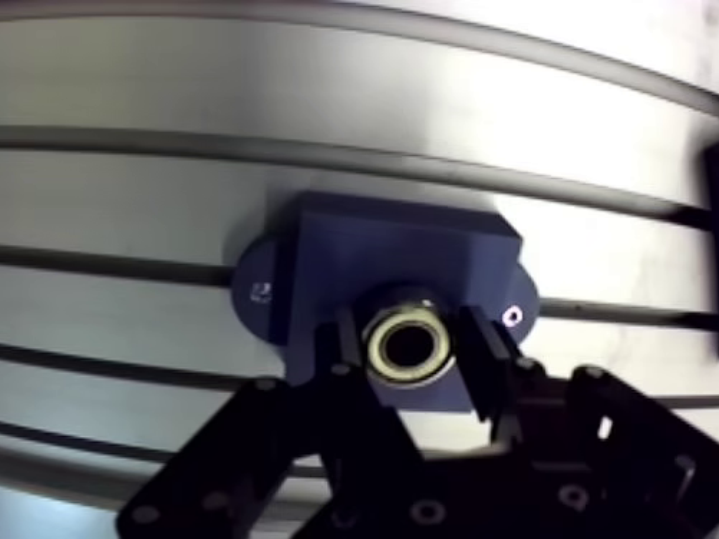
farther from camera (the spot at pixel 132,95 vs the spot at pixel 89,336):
The spot at pixel 89,336
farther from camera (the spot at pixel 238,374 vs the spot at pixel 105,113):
The spot at pixel 238,374
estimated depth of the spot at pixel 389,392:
19.6 cm
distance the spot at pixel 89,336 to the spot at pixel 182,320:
4.3 cm
